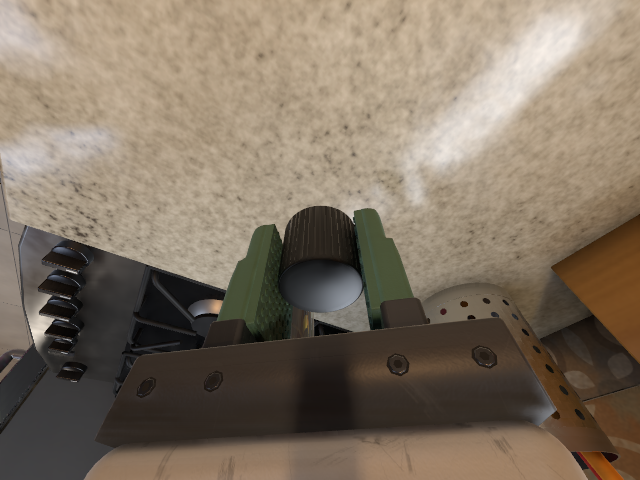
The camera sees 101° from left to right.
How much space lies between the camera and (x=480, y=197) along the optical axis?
22.2cm

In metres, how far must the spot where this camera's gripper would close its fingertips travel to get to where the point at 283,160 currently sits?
0.096

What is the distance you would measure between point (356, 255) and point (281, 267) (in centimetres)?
3.1

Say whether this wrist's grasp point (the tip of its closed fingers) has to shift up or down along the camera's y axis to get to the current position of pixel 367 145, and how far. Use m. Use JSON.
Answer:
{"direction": "up", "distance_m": 0.072}

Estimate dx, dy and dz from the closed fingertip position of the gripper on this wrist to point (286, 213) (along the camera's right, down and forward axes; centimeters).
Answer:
(-3.0, -2.6, 9.8)

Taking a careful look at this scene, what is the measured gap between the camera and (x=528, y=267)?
0.922 ft

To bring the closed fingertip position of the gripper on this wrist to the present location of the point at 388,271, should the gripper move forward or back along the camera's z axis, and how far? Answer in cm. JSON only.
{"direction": "back", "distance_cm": 4.6}

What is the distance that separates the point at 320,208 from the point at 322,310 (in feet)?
0.152

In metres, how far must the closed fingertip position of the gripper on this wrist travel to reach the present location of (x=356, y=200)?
0.102

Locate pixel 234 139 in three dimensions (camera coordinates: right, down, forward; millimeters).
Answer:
(-60, -71, 187)

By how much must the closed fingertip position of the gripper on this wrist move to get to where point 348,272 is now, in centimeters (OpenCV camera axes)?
(1.0, 0.9, -2.9)

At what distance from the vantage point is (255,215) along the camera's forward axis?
230mm

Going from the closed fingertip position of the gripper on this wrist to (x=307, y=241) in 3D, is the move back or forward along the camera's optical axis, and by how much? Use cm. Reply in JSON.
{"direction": "back", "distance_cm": 2.5}

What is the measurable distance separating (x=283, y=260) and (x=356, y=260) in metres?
0.030

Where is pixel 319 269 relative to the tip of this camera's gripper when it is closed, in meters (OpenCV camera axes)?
(-0.001, 0.008, -0.030)

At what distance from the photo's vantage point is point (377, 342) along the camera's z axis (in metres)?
0.062

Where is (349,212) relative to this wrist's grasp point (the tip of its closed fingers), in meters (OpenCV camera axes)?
(0.025, -0.027, 0.098)

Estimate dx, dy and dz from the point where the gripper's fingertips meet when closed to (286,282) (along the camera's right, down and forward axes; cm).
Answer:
(-1.4, 1.4, -2.5)

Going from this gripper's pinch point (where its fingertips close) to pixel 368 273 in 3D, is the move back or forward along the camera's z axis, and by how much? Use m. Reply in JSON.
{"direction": "back", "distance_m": 0.043}

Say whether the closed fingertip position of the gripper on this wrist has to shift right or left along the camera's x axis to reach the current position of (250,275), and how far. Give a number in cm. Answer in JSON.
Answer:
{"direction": "left", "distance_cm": 2.6}
